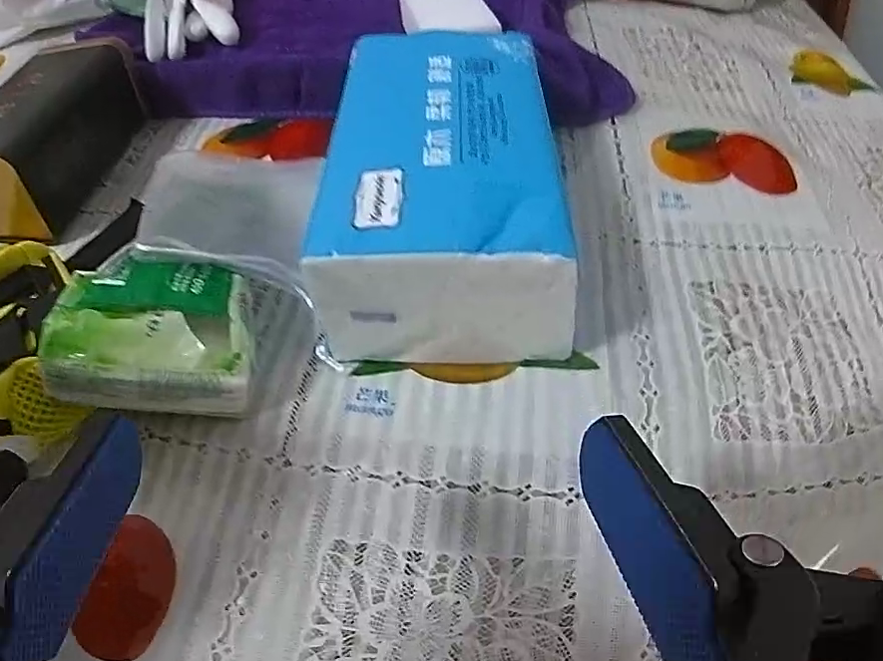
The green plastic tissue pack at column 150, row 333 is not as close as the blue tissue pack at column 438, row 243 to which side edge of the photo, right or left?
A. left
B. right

B.

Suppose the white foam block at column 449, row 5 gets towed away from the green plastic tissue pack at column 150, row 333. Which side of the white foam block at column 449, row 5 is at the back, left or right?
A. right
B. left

B.

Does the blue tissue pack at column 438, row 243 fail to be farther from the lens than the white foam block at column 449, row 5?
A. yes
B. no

A.

